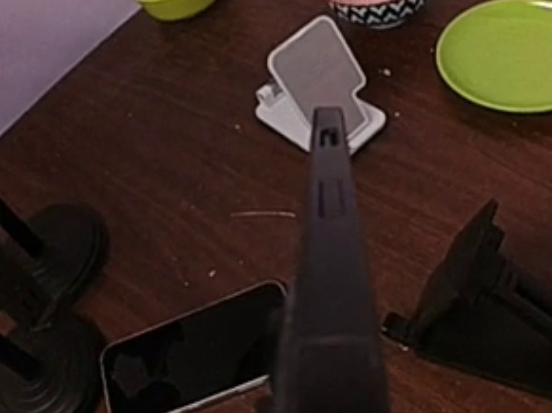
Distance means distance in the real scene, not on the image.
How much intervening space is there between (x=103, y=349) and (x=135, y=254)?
0.09 meters

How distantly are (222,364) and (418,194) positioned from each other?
0.621ft

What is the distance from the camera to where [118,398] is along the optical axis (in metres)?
0.43

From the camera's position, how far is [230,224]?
0.51m

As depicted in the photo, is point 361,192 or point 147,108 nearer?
point 361,192

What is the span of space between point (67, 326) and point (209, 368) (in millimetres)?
129

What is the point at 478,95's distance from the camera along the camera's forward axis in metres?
0.50

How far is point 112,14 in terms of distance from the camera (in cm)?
81.6

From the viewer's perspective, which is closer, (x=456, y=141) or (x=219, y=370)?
(x=219, y=370)

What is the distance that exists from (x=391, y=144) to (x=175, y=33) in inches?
12.73

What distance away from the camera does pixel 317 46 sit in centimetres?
47.8

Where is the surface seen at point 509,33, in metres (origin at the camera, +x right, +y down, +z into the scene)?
(0.207, -0.157, 0.537)

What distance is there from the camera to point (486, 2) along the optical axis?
0.55 metres

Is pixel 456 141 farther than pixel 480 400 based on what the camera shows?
Yes

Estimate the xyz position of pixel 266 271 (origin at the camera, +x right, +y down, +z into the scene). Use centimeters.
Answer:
(-0.7, 4.8, 47.2)

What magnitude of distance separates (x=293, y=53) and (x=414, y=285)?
0.626 feet

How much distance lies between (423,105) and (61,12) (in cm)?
48.7

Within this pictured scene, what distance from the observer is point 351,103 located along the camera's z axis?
50.6cm

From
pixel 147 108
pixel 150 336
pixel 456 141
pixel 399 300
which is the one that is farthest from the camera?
pixel 147 108

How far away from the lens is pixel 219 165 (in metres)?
0.56

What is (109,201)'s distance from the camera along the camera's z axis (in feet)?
1.88

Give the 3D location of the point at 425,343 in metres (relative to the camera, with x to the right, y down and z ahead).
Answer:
(0.093, 0.087, 0.390)

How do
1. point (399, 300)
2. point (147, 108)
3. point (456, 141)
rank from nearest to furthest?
point (399, 300), point (456, 141), point (147, 108)
